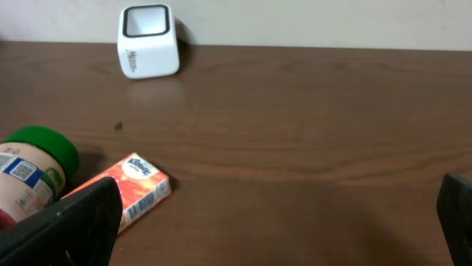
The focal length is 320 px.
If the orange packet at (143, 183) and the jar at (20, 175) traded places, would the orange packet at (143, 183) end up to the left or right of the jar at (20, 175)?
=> left
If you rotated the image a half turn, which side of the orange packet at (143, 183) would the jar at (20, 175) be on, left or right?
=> right
